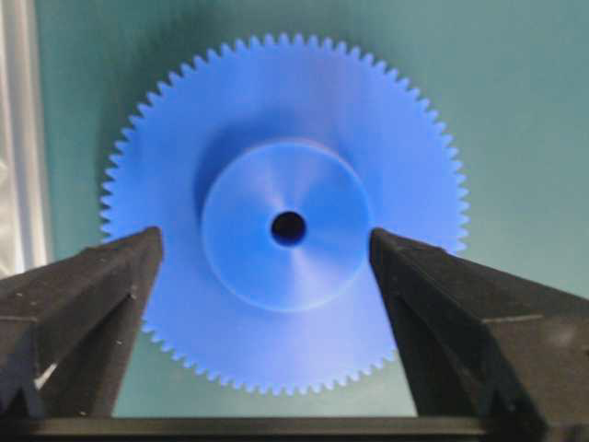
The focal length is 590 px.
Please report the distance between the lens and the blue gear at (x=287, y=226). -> 19.5 centimetres.
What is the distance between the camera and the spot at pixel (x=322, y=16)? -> Close to 19.8 centimetres.
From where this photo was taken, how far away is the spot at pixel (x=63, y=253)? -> The camera is 20.2 centimetres from the spot at pixel (x=63, y=253).
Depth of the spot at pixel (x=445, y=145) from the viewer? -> Estimated at 19.9 centimetres.
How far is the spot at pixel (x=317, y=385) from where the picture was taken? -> About 20.9 centimetres.
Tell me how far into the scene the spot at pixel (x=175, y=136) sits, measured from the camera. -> About 19.1 centimetres from the camera.
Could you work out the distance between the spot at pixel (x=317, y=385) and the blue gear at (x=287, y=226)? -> 6.0 centimetres
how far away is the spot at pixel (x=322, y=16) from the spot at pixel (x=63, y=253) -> About 12.0 centimetres.
